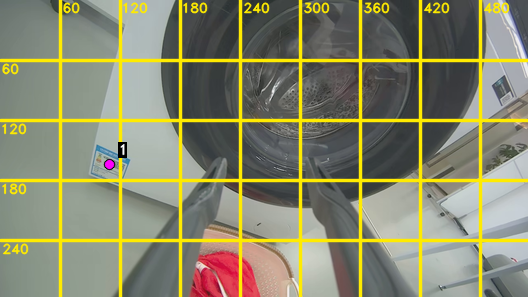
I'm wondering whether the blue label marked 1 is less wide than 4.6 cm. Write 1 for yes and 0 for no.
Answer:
0
